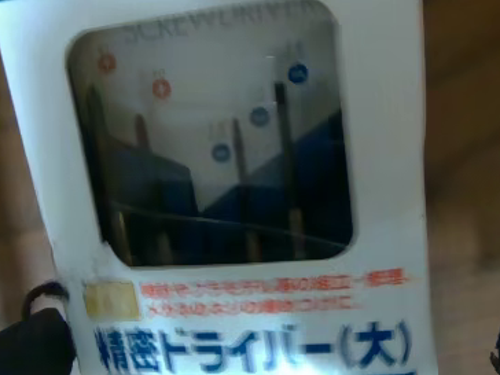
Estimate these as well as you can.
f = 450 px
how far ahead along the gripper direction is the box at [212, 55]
About 7 mm, forward only.
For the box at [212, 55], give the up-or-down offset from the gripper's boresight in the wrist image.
Jog 59 mm up.
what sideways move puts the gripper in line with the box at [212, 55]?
12 mm to the left, approximately.
